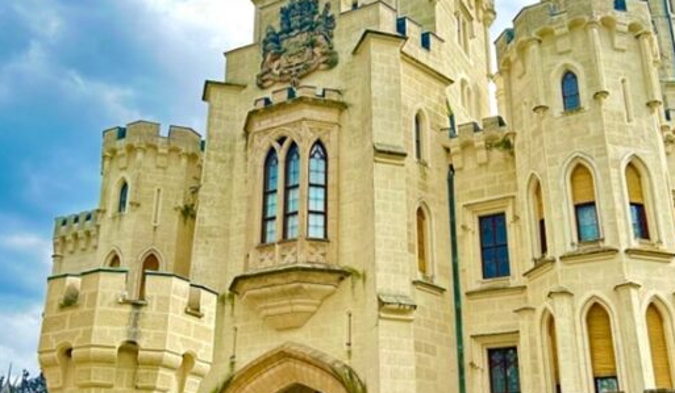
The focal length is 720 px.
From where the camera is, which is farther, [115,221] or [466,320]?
[115,221]

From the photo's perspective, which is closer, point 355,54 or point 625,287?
point 625,287

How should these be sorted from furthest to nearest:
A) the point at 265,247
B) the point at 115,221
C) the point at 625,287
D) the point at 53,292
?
the point at 115,221
the point at 265,247
the point at 625,287
the point at 53,292

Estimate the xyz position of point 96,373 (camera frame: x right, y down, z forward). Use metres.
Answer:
(-3.39, 2.50, 10.13)

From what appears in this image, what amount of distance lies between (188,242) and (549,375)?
13.3 m

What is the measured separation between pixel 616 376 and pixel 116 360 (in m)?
10.8

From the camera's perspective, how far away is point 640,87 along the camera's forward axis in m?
18.5

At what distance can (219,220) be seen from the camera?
67.3ft

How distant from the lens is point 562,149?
1806cm

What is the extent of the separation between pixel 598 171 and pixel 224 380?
10.6 meters

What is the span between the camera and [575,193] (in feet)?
58.3

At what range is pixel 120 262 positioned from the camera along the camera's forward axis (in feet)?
80.0

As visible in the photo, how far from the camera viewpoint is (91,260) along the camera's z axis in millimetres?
27212

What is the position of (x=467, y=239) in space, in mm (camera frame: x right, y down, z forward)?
(3568, 1190, 19883)

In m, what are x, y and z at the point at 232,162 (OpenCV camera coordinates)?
(-3.10, -1.01, 21.29)

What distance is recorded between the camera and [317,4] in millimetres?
21853

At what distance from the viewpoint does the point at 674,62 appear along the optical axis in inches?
969

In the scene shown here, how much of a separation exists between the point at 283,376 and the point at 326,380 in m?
1.37

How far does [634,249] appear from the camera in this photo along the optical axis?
1654cm

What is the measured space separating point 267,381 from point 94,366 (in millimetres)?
8682

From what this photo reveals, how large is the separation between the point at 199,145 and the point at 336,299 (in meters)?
10.5

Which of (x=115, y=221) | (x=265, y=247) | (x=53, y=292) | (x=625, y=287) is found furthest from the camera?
(x=115, y=221)

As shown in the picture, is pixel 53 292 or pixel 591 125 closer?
pixel 53 292
